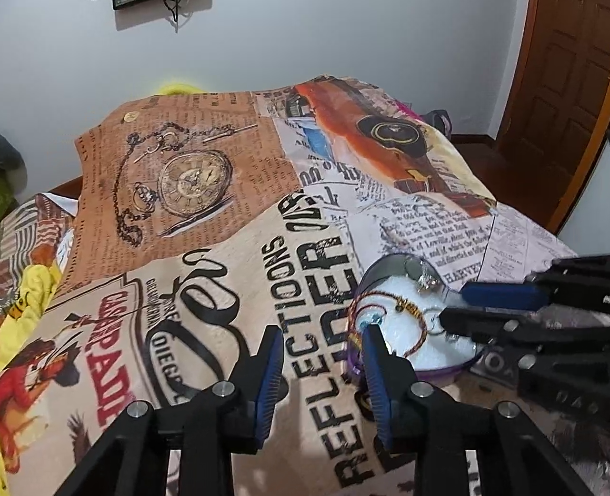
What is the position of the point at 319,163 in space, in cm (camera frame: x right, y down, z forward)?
(2.1, -12.7, 43.0)

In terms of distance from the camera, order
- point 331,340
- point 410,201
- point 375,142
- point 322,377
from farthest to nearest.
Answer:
point 375,142, point 410,201, point 331,340, point 322,377

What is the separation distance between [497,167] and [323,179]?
1820 mm

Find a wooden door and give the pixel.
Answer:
(566, 72)

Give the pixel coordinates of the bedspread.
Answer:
(209, 249)

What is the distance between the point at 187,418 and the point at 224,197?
15.34 inches

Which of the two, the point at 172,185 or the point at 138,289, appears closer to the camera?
the point at 138,289

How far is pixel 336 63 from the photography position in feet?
4.026

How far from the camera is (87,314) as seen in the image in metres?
0.260

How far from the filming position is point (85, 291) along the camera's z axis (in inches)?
12.77

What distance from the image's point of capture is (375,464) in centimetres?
12.7

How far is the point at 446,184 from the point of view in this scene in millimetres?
513

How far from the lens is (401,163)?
55.2 centimetres

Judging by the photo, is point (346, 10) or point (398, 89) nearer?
point (346, 10)

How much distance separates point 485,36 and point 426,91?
2.045 ft

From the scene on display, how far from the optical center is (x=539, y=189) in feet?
4.787

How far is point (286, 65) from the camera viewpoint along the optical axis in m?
1.173

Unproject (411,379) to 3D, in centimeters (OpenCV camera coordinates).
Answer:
(3.4, 4.2, 8.3)

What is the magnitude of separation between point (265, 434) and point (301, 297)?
0.146 m
